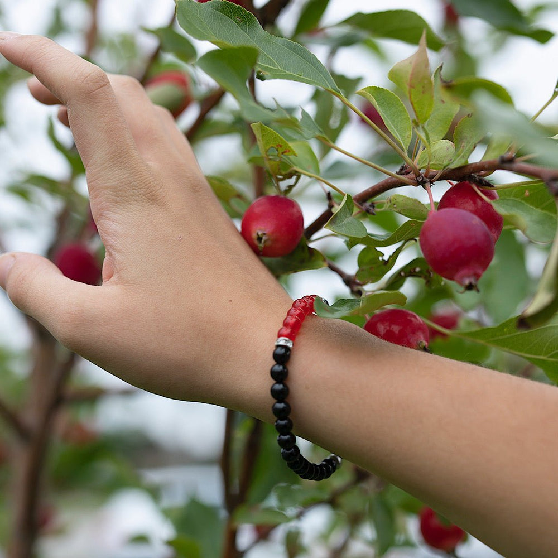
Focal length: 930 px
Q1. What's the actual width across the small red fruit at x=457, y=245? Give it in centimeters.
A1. 3.0

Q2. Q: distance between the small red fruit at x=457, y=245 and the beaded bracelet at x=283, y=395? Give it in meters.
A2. 0.088

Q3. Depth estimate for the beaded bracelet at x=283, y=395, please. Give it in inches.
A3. 14.1

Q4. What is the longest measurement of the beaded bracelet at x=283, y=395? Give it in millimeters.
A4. 69

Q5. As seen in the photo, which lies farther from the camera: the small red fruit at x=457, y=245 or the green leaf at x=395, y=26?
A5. green leaf

